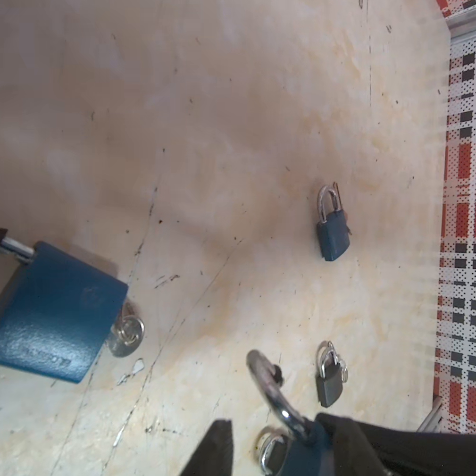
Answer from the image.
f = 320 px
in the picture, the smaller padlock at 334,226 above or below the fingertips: above
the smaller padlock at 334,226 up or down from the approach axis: down
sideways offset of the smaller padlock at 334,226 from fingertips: 5.1 cm right
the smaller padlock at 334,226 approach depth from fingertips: 21.5 cm
